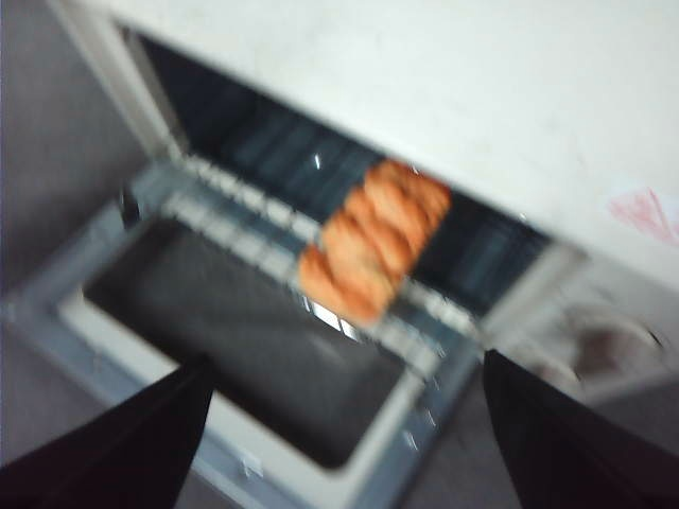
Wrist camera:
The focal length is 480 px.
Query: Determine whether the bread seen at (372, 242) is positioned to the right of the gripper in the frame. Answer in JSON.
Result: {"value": true}
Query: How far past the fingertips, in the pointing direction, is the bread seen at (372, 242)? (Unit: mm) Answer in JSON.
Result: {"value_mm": 143}
